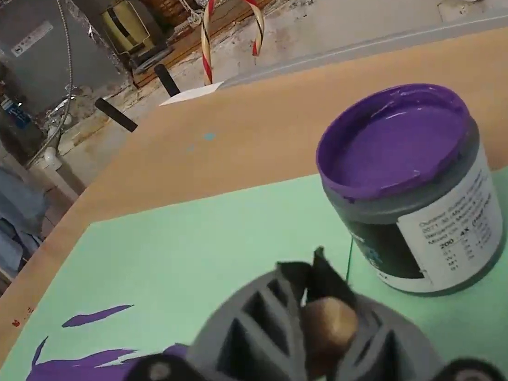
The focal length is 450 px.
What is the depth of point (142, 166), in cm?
46.0
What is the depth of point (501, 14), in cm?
35.5
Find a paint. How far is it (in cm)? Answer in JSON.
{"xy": [402, 156], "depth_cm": 19.5}
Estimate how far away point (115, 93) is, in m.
1.512
